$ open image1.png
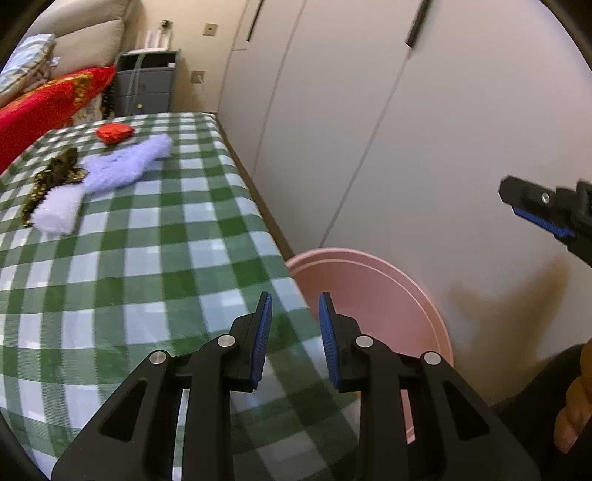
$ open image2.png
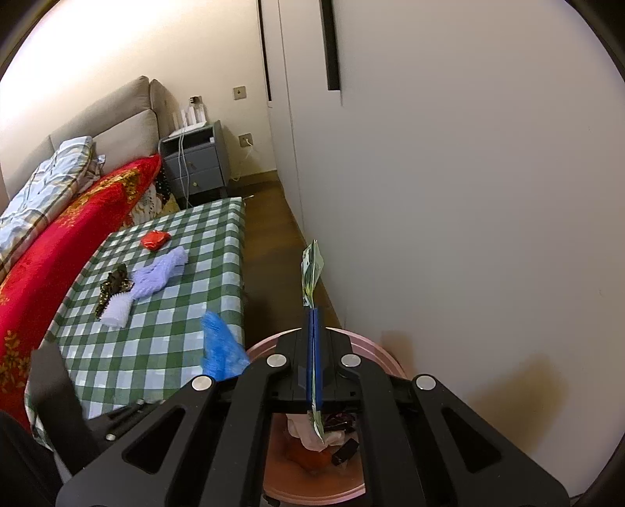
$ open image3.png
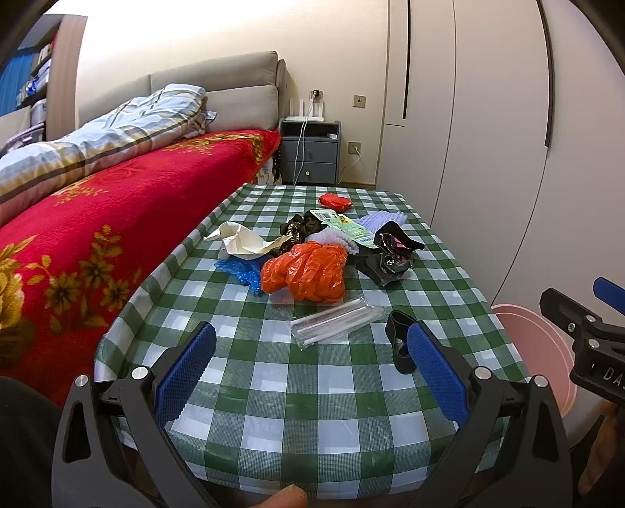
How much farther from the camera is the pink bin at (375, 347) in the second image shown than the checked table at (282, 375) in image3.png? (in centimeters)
10.1 cm
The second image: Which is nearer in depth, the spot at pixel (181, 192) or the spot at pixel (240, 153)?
the spot at pixel (181, 192)
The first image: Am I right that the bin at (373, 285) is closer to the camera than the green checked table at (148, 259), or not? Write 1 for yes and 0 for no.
0
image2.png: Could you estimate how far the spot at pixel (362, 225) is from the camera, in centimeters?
about 32.1 cm
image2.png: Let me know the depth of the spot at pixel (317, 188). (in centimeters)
about 54.1 cm
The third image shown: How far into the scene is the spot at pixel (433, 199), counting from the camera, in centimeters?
about 82.6 cm
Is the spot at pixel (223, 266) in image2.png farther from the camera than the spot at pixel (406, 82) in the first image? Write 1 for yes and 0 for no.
1
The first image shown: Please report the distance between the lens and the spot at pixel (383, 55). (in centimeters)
about 26.4 cm
